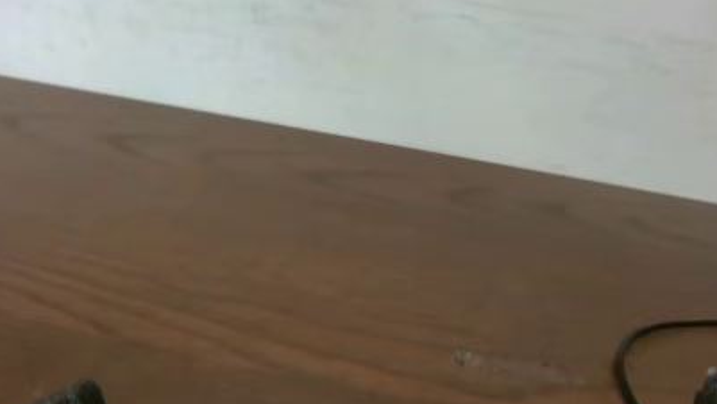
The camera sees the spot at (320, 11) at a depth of 58.3cm.
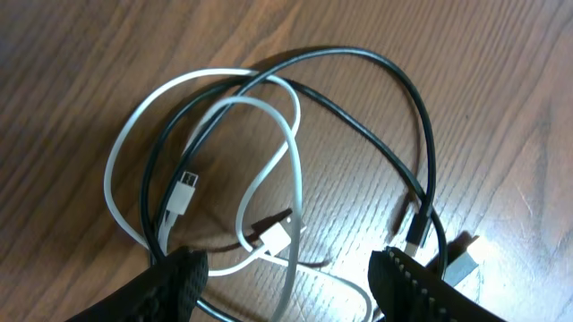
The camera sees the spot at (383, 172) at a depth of 18.2cm.
